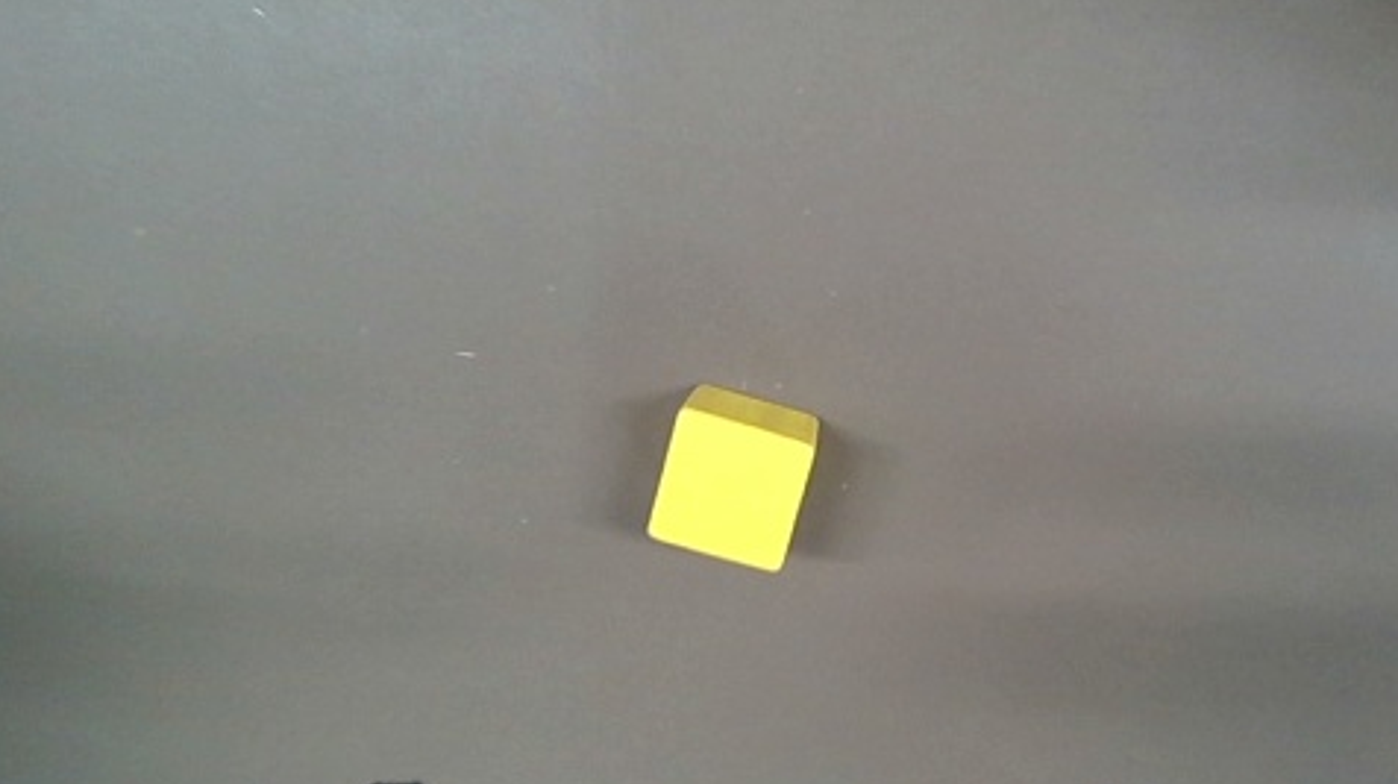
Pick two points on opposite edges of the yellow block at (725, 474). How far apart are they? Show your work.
True span ≈ 4.9 cm
Opposite edges: (668, 459), (804, 496)
Apparent span = sqrt((804 - 668)^2 + (496 - 459)^2) = 141 px
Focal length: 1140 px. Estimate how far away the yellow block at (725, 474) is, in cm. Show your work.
Depth = focal length * true span / apparent span = 1140 * 4.9 / 141 = 39.6 cm
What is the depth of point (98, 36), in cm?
41.4
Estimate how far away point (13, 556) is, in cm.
45.6
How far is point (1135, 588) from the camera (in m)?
0.454
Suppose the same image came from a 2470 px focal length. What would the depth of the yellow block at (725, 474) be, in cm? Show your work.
Depth = focal length * true span / apparent span = 2470 * 4.9 / 141 = 85.8 cm
